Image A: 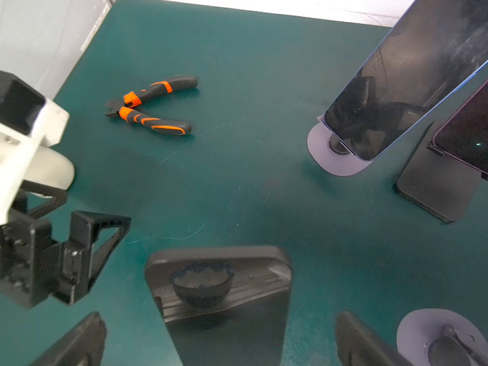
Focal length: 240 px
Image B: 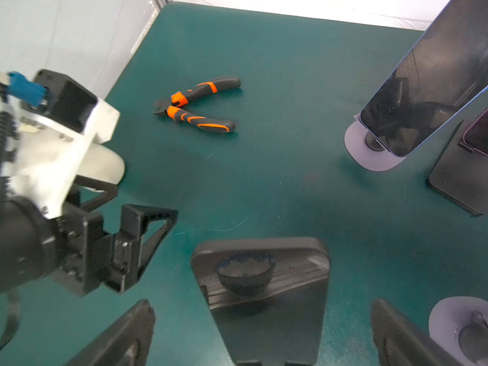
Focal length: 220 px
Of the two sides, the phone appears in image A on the right.
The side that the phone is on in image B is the right.
